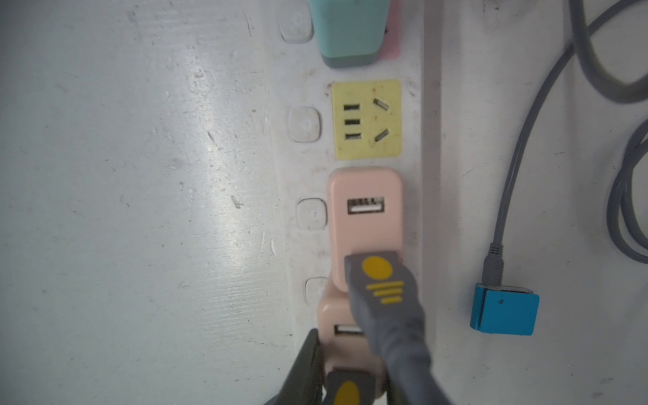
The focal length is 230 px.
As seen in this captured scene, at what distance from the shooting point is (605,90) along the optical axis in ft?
0.479

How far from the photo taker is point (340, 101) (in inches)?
3.63

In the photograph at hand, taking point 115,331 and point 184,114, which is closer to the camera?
point 184,114

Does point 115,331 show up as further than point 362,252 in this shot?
Yes

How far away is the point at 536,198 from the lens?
159 mm

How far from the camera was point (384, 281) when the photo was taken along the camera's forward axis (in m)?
0.065

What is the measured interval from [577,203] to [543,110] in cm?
6.7

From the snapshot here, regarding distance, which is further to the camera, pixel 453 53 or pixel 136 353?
pixel 136 353

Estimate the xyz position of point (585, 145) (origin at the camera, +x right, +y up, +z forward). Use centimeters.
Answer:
(16.8, 4.2, 15.4)

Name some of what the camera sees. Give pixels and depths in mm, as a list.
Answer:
- similar plug (382,280): 66 mm
- white power strip (411,122): 95 mm

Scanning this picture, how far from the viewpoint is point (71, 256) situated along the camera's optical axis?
15.4 centimetres

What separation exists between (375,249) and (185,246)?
143 millimetres

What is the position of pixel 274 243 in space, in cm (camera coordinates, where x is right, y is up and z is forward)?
(-4.5, -2.1, 15.8)

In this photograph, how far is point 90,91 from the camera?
0.137m

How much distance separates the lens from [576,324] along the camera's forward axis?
177 mm

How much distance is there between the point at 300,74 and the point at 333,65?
15 millimetres

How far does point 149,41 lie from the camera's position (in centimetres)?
13.4

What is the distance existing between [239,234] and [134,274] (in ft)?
0.262
